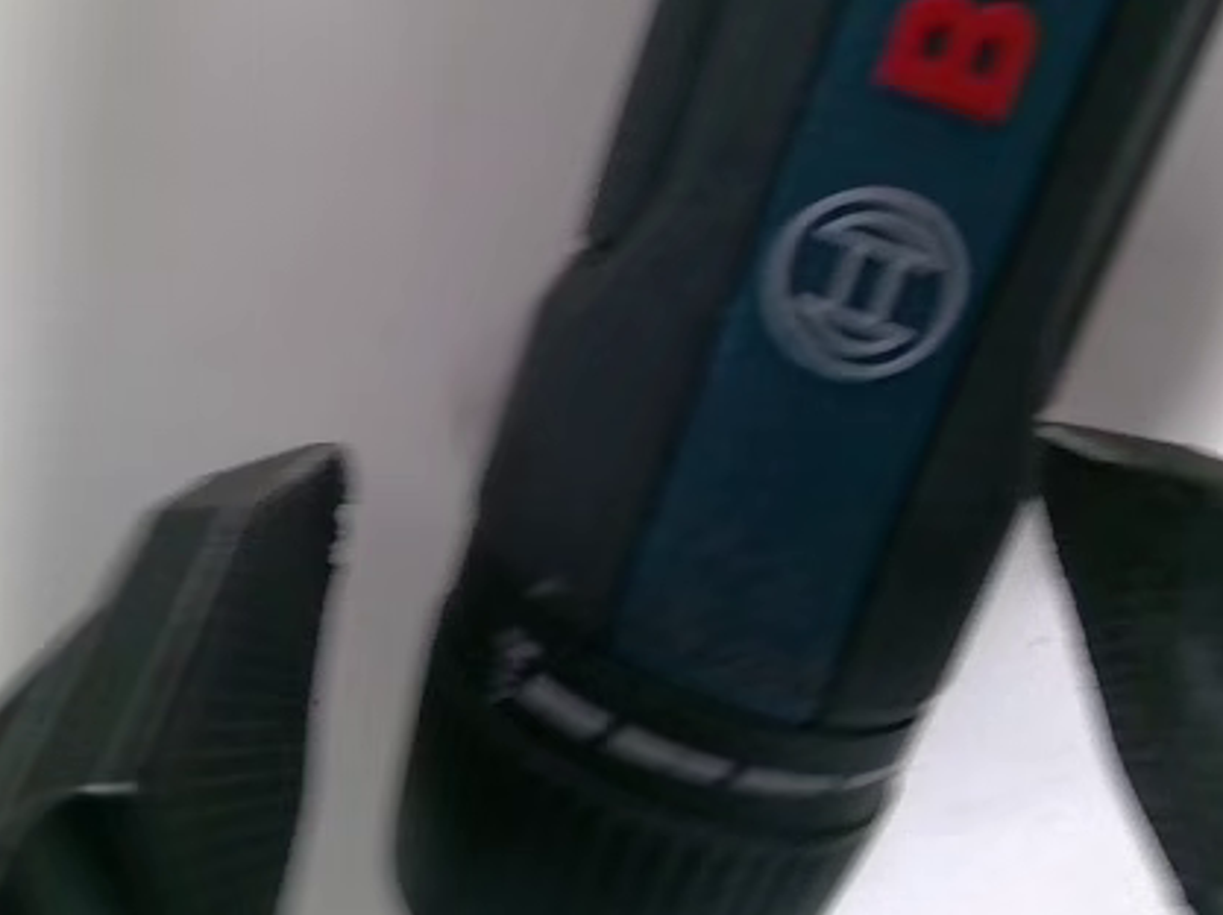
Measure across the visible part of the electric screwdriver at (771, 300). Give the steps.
True size ≈ 3.5 cm
Endpoints: (588, 224), (1034, 411)
Apparent size = √((1034 − 588)² + (411 − 224)²) = 484 px
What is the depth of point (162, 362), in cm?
10.5
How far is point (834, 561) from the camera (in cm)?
8.3
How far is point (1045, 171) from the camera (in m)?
0.075
